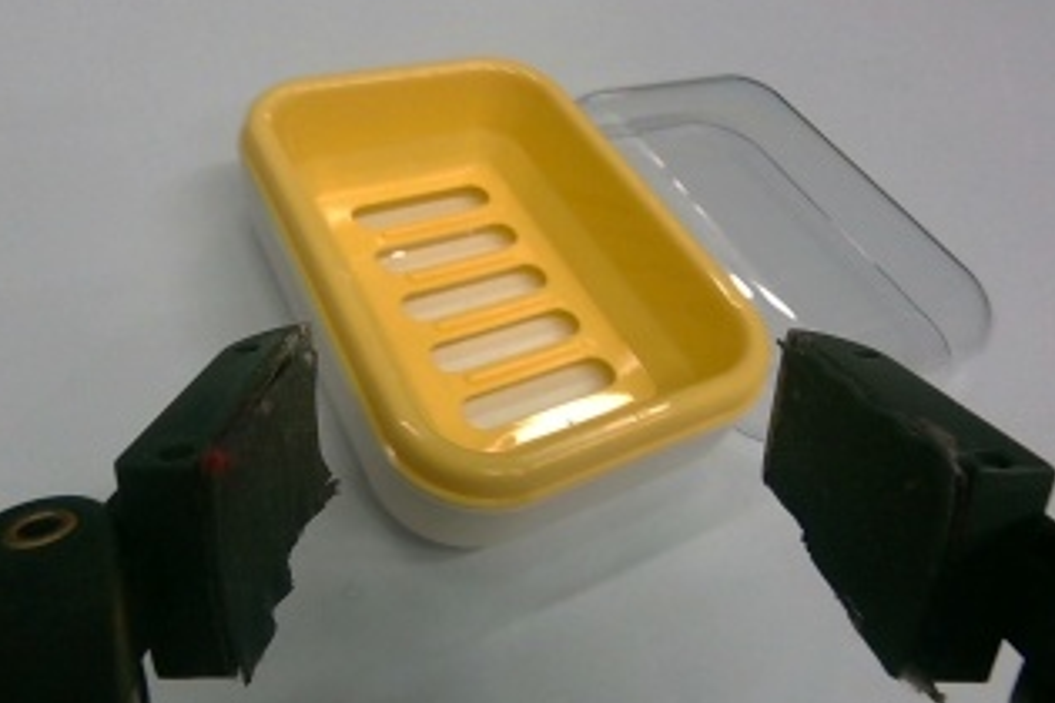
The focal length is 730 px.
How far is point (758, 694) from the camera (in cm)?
15.2
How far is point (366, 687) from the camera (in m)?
0.140
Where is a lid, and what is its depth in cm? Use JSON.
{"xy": [788, 205], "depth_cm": 26.1}
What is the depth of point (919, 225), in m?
0.269
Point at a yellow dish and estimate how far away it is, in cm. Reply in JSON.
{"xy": [500, 289], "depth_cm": 19.8}
